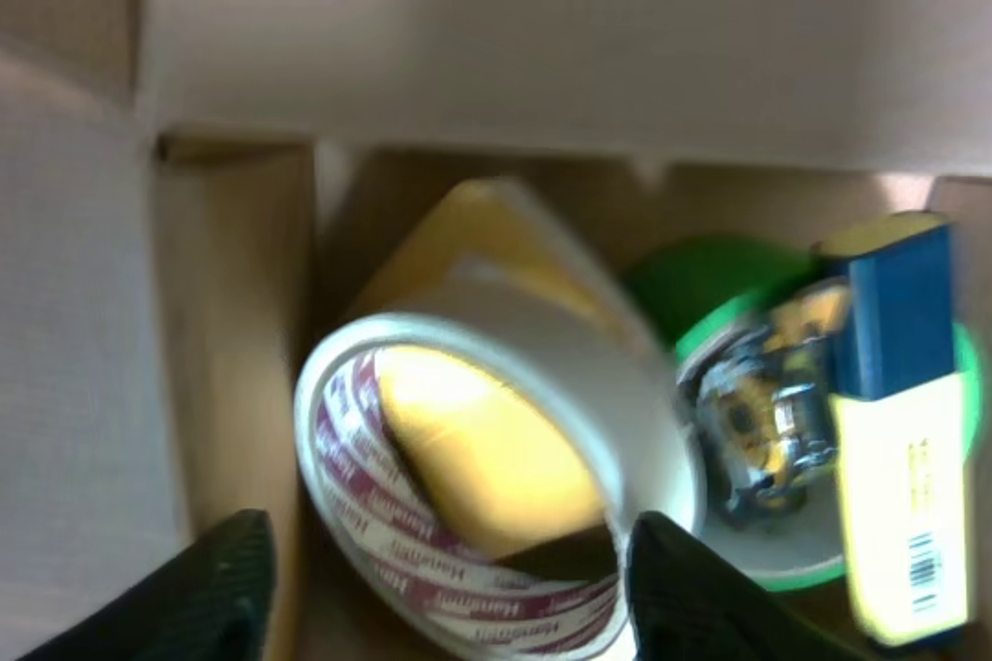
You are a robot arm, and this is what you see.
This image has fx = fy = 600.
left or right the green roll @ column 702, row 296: right
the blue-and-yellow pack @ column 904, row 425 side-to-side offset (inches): right 3.9
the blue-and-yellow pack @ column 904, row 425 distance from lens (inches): 5.0
